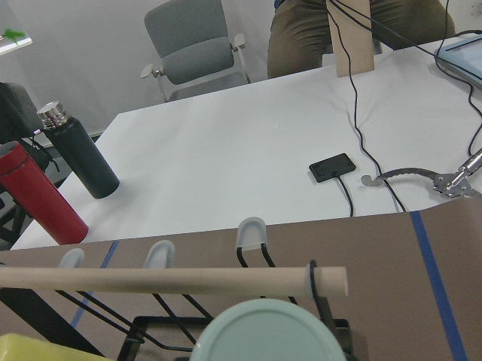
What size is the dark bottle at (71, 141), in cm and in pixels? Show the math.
True span ≈ 23.3 cm
Opposite edges: (45, 105), (110, 193)
Apparent span = √((110 - 45)² + (193 - 105)²) = 109 px
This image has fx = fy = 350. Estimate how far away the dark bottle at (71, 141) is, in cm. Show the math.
Depth = focal length × true span / apparent span = 350 × 23.3 / 109 = 74.8 cm
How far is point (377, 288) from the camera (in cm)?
34.2
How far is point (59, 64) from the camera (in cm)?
244.1
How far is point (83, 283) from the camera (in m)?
0.22
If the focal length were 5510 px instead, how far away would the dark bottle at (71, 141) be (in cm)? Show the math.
Depth = focal length × true span / apparent span = 5510 × 23.3 / 109 = 1177.8 cm
